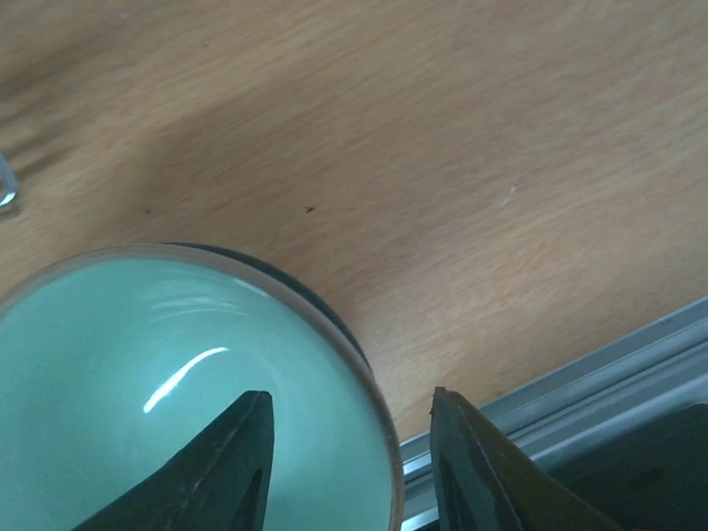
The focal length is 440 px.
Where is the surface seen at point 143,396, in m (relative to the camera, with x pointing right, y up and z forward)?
(-0.074, -0.048, 0.155)

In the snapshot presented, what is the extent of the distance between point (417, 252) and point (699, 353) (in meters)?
0.137

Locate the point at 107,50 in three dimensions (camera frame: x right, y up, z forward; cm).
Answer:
(-9.1, 8.0, 16.2)

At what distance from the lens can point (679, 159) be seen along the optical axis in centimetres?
18.1

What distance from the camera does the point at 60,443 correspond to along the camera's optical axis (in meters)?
0.134

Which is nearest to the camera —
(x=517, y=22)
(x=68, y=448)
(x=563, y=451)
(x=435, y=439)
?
(x=435, y=439)

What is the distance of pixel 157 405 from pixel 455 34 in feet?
0.590

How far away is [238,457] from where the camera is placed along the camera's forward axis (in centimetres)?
7.0

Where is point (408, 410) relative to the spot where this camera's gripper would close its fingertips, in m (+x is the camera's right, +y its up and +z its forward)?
(0.025, -0.031, 0.096)

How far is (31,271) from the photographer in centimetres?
17.3

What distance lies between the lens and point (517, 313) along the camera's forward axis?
0.613 ft

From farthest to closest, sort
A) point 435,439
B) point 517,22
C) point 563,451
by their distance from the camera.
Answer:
point 563,451 > point 517,22 > point 435,439

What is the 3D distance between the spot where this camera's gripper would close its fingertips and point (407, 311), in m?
0.093

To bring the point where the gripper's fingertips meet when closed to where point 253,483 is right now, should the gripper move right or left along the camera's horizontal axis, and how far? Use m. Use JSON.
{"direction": "left", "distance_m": 0.019}

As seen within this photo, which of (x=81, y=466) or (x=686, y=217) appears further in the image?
(x=686, y=217)

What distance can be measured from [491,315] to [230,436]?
142mm

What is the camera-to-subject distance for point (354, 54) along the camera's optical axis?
6.58 inches

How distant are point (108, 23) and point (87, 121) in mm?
37

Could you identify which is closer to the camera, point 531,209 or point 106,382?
point 106,382

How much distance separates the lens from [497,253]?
0.182 meters

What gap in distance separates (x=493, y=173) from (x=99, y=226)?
0.525 ft

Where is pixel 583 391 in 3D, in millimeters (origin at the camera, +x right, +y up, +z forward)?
(104, -58, 193)

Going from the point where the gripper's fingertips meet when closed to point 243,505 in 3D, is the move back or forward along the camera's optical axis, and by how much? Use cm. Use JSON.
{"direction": "back", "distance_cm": 1.7}

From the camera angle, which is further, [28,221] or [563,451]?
[563,451]

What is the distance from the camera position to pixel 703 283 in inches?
7.47

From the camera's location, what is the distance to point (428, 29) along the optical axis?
167mm

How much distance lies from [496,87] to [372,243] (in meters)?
0.079
